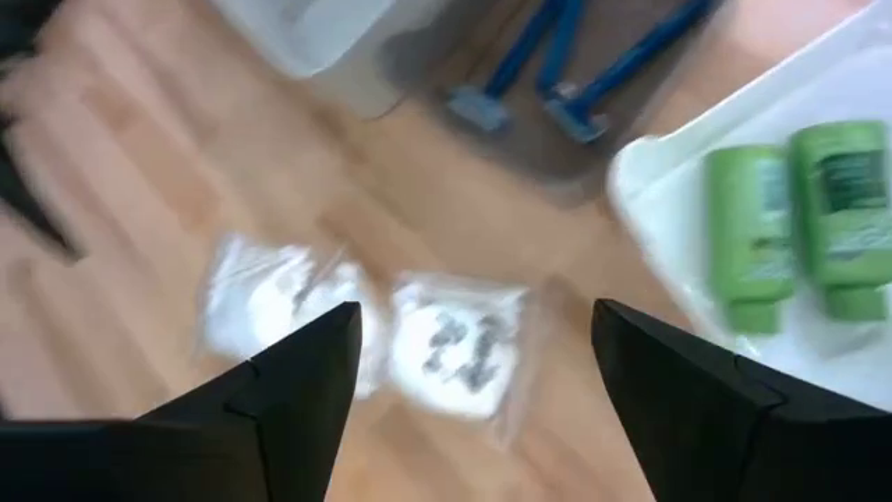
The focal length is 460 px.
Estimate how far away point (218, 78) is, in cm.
39.2
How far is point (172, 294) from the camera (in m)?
0.365
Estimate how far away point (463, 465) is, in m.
0.276
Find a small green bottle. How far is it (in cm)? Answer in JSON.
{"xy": [747, 187], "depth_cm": 23.2}
